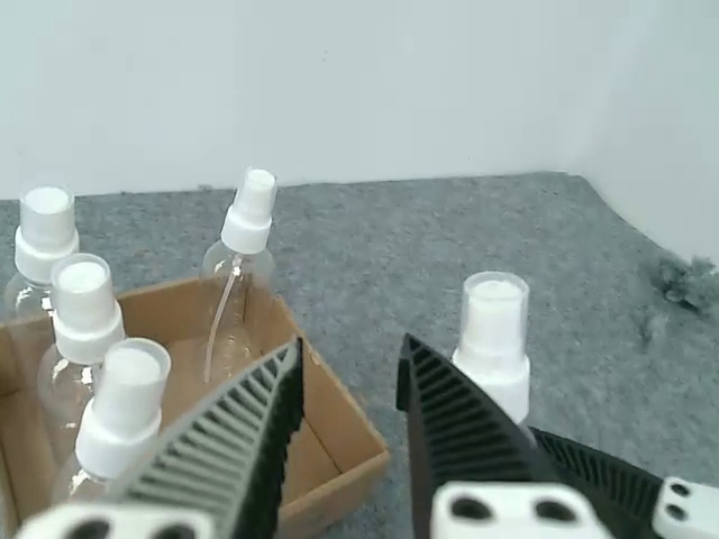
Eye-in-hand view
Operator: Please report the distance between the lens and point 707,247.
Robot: 59.3 centimeters
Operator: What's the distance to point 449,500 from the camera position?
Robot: 7.2 centimeters
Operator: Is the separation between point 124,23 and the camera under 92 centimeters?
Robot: yes
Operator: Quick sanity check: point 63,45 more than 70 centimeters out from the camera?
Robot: no
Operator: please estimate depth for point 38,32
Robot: 39.5 centimeters
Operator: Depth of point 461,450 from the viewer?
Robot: 8.5 centimeters
